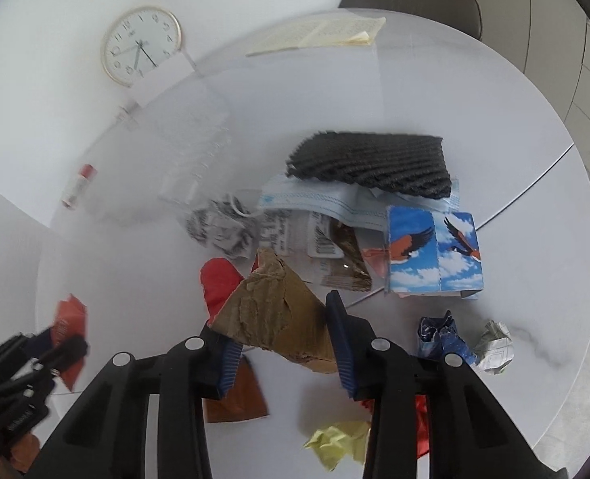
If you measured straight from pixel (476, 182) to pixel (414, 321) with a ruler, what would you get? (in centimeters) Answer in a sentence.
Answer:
The actual distance between pixel (476, 182) and pixel (414, 321) is close to 14.6 centimeters.
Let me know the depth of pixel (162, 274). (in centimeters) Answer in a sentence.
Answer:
Measured from the camera, pixel (162, 274) is 25.7 centimeters away.
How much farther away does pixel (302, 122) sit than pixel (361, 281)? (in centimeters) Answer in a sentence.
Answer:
The camera's distance to pixel (302, 122) is greater than its distance to pixel (361, 281) by 12.3 centimeters.
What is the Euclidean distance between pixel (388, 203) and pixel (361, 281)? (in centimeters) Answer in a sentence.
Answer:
As the crow flies, pixel (388, 203) to pixel (361, 281) is 6.3 centimeters.
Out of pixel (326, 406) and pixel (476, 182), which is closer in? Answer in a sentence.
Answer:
In the depth comparison of pixel (326, 406) and pixel (476, 182), the closer one is pixel (326, 406).
